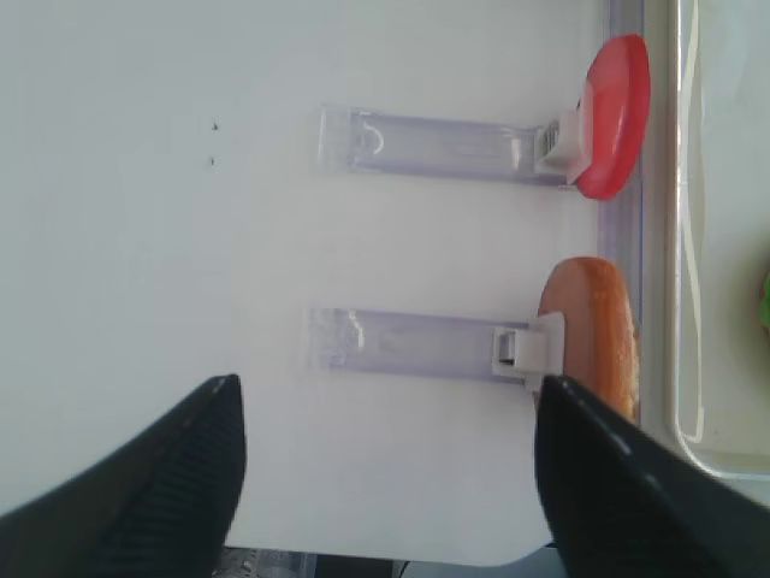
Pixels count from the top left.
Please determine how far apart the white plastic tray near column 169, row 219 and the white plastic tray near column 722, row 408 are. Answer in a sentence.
The straight-line distance between the white plastic tray near column 169, row 219 and the white plastic tray near column 722, row 408 is 12.9 inches.
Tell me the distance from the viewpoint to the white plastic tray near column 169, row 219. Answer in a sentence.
From the look of it, the white plastic tray near column 169, row 219 is 13.1 inches from the camera.
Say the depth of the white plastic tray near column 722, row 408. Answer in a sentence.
From the viewpoint of this photo, the white plastic tray near column 722, row 408 is 13.1 inches away.
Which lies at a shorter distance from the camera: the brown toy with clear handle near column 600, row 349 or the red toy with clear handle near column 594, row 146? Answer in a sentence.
Of the brown toy with clear handle near column 600, row 349 and the red toy with clear handle near column 594, row 146, the camera is closer to the brown toy with clear handle.
